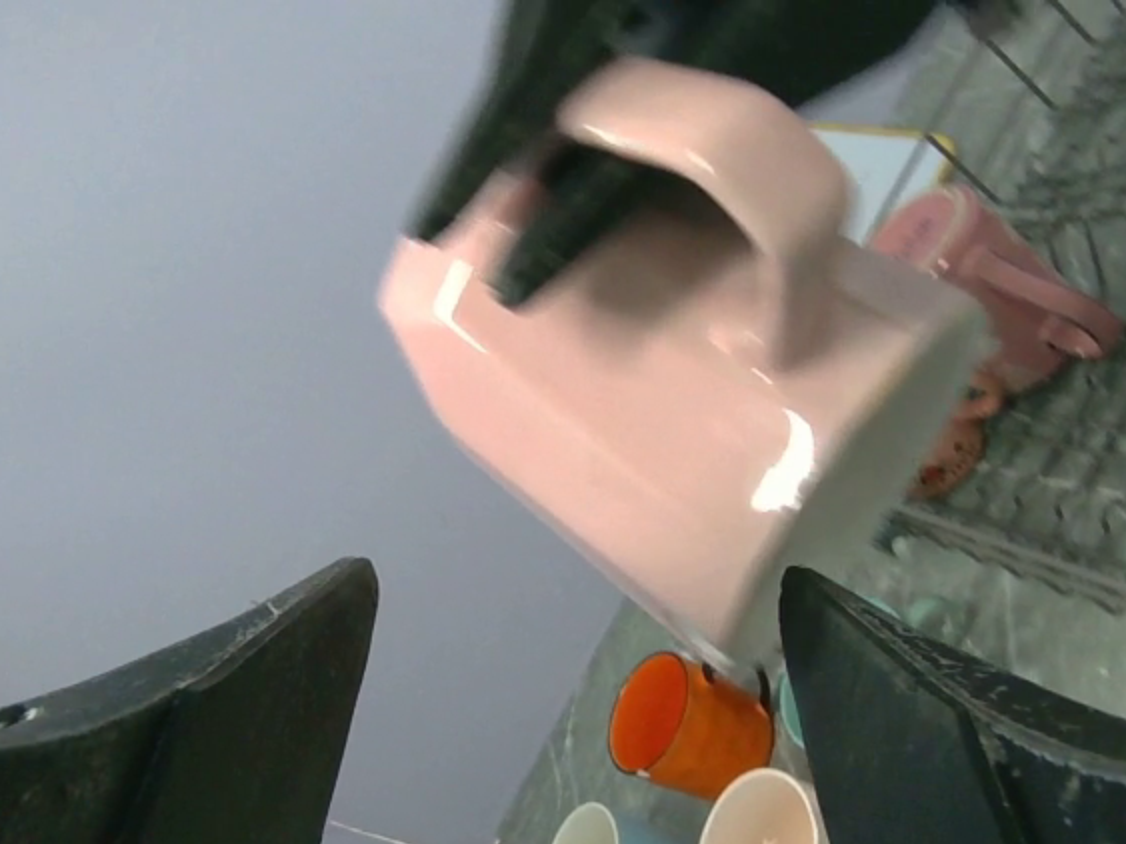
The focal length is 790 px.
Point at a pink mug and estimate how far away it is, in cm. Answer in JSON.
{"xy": [949, 235], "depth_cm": 44.1}
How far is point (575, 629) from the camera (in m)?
0.822
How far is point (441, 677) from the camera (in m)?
0.783
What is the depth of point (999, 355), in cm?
47.2
